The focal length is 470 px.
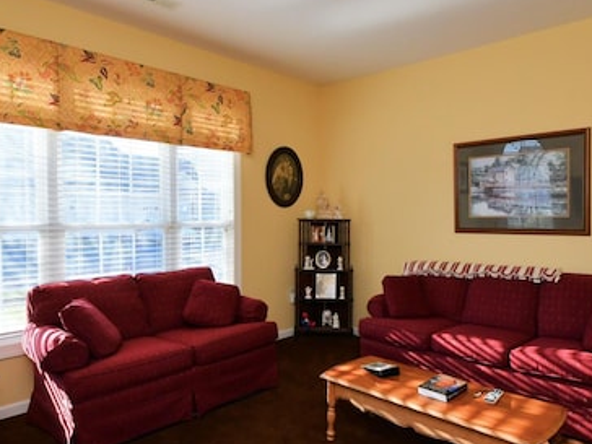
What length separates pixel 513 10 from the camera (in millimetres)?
3360

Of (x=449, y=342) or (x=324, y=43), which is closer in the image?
(x=449, y=342)

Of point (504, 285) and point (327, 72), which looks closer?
point (504, 285)

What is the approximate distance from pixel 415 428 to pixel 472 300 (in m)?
1.64

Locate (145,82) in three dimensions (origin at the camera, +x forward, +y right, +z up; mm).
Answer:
(3921, -1220, 1144)

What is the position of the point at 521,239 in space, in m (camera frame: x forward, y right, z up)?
(3.87, 1.94, -0.15)

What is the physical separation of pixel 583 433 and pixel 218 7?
372 cm

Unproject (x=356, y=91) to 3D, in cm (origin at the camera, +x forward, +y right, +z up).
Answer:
(515, 69, 144)

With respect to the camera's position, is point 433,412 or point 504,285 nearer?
point 433,412

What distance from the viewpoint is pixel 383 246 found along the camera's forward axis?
4919 mm

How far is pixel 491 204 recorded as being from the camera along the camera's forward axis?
4.03 meters

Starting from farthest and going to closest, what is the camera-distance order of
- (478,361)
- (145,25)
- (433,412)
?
(145,25)
(478,361)
(433,412)

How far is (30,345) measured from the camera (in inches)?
118

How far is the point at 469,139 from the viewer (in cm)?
420

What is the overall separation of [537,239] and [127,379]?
3266mm

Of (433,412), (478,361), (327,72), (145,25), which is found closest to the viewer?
(433,412)

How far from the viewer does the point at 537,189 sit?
3.75 m

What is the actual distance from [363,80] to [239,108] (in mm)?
1445

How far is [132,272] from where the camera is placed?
158 inches

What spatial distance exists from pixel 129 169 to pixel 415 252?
9.08ft

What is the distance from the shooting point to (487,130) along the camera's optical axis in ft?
13.4

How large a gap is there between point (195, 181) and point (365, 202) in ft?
5.98

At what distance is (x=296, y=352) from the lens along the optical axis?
4580 mm
